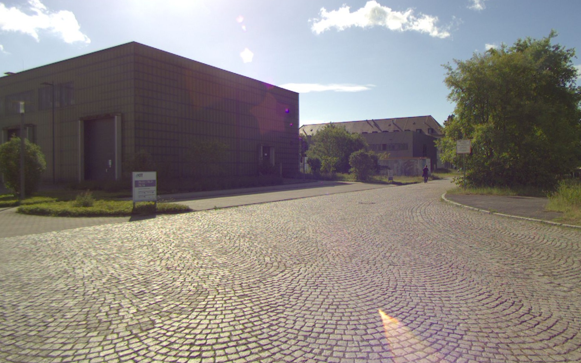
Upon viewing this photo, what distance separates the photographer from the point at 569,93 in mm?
25646

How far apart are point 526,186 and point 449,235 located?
13850mm

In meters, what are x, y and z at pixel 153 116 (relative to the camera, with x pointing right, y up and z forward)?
(-10.56, 4.83, 30.23)

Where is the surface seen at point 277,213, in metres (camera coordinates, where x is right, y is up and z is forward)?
(-0.39, -0.98, 12.40)

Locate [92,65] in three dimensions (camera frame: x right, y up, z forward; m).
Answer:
(-15.71, 8.87, 31.21)

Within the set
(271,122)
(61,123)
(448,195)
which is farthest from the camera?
(271,122)

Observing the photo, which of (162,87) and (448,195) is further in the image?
(162,87)

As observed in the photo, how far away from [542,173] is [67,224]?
2148 cm

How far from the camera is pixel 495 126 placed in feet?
70.2

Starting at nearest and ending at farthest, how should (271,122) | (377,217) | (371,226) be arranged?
(371,226) < (377,217) < (271,122)

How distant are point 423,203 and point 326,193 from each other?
20.5 feet

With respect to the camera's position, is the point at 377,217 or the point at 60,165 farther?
the point at 60,165

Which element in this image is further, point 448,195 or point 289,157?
point 289,157

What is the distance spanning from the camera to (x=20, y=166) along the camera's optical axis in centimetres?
1670

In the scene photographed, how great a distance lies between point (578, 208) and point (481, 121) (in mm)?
12648

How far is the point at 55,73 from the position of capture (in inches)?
1348

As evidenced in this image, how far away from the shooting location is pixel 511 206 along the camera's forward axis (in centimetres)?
1297

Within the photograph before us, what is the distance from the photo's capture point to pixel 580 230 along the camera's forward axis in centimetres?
875

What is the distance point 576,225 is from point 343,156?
4430 centimetres

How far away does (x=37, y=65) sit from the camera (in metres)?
35.7

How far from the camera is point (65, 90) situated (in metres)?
33.2

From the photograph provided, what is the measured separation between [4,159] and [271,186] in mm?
14027

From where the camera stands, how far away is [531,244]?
748 centimetres
